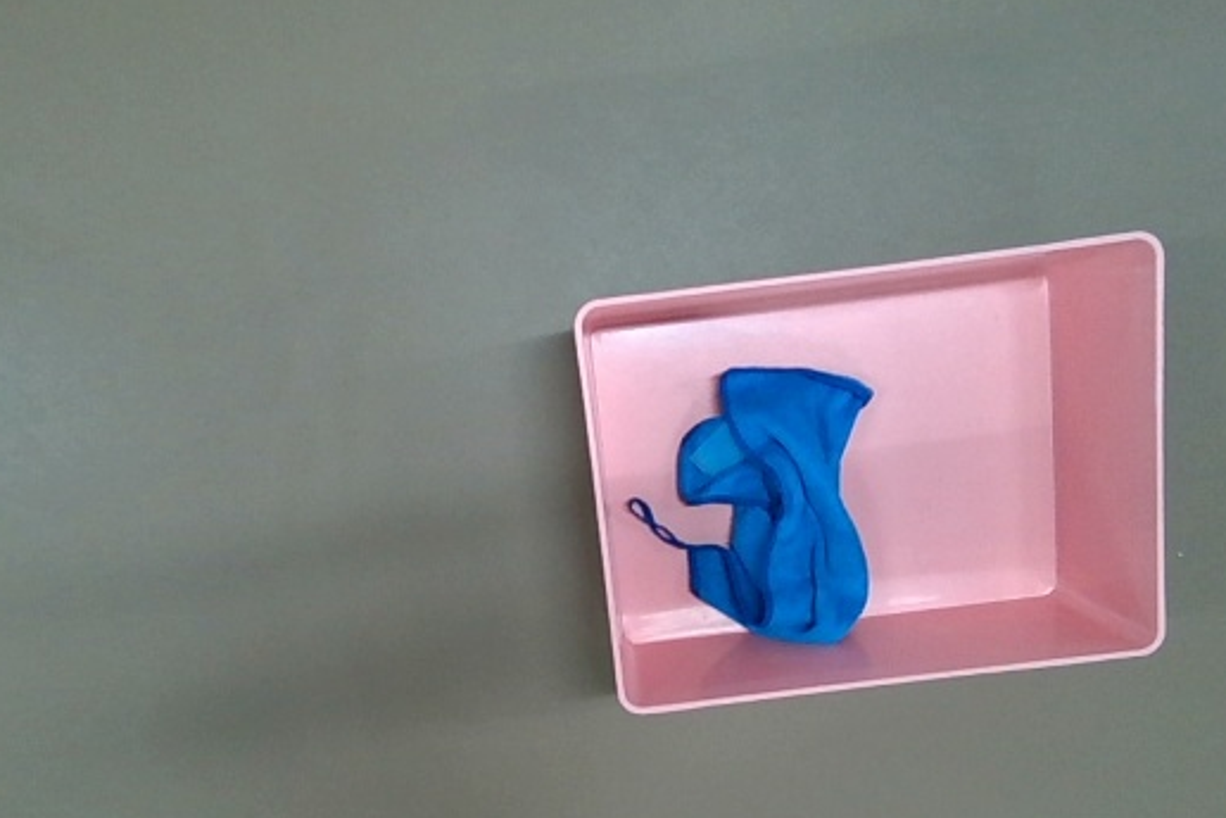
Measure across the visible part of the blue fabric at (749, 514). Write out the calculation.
Actual size: about 16.7 cm
Opposite edges: (748, 628), (751, 369)
Size in the image = sqrt((751 - 748)^2 + (628 - 369)^2) = 259 px
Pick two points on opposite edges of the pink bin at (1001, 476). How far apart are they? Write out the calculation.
Actual size: about 33.4 cm
Opposite edges: (598, 508), (1160, 441)
Size in the image = sqrt((1160 - 598)^2 + (508 - 441)^2) = 566 px
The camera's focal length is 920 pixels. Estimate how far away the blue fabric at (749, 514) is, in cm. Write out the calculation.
Depth = focal length * actual size / size in the image = 920 * 16.7 / 259 = 59.3 cm
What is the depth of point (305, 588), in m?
0.64
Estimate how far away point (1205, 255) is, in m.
0.58
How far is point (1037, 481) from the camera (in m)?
0.61
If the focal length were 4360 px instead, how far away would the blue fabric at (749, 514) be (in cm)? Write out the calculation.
Depth = focal length * actual size / size in the image = 4360 * 16.7 / 259 = 281.1 cm
